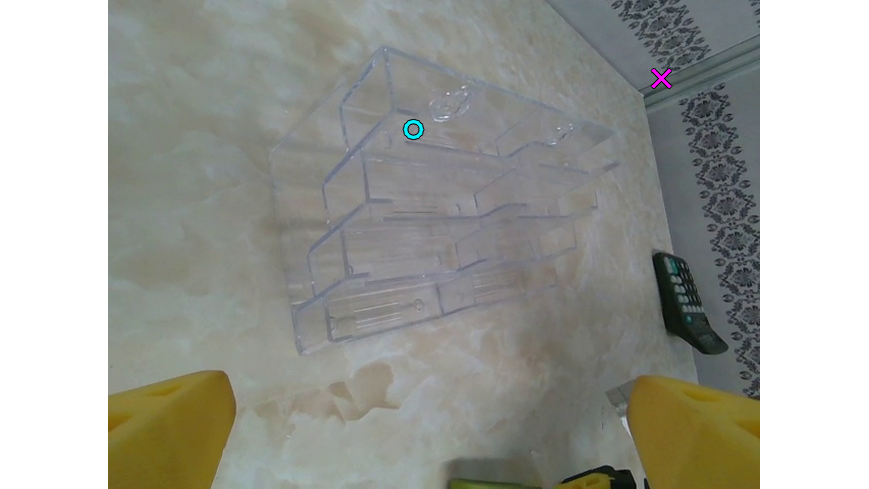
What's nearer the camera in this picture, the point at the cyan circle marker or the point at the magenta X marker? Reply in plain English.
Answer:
In the comparison between the point at the cyan circle marker and the point at the magenta X marker, the closer to the camera is the point at the cyan circle marker.
